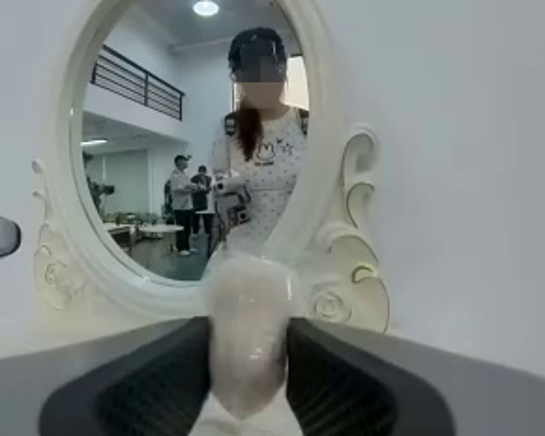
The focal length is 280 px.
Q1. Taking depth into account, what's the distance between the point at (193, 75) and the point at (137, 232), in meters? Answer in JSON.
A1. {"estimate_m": 0.285}

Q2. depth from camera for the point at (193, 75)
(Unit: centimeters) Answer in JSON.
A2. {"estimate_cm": 41.0}

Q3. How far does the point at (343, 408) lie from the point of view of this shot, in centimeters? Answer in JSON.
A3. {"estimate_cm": 7.9}

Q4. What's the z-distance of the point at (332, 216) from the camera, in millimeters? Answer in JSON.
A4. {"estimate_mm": 362}

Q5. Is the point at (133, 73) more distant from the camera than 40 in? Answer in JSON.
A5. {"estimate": false}

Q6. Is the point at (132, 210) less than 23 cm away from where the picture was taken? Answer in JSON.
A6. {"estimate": false}

